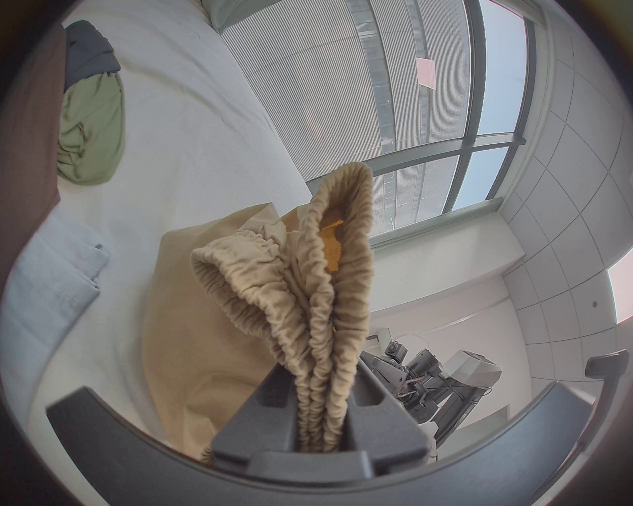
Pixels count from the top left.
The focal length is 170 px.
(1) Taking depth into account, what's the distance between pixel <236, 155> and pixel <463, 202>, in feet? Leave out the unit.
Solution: 8.7
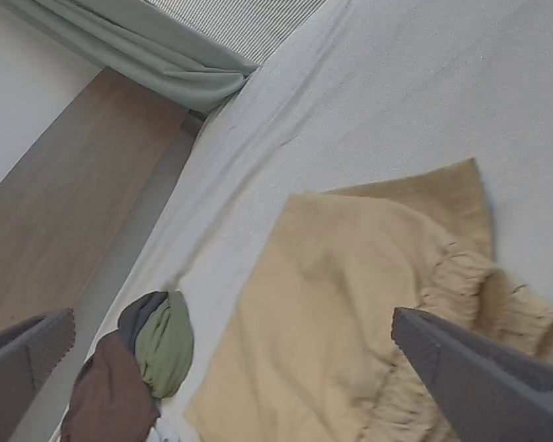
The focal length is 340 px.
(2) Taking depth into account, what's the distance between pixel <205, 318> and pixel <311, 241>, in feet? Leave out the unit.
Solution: 0.8
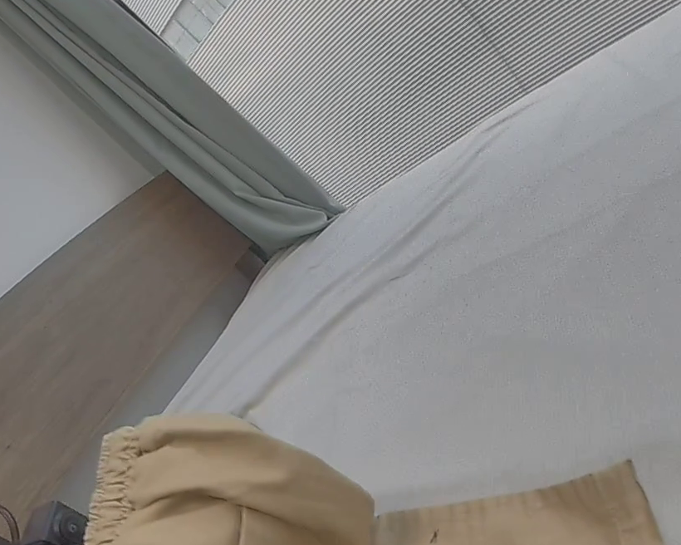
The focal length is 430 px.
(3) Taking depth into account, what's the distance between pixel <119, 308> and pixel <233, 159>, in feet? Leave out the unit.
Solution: 1.8
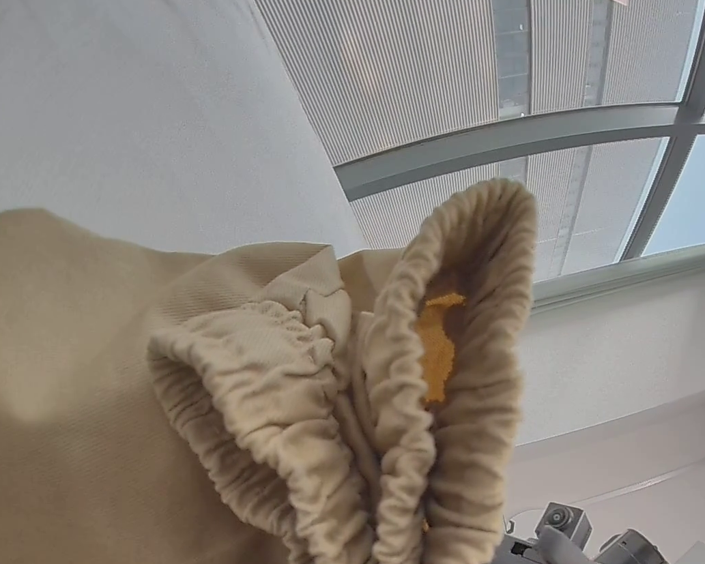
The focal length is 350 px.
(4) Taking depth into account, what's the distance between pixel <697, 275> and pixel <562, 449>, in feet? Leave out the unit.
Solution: 5.0
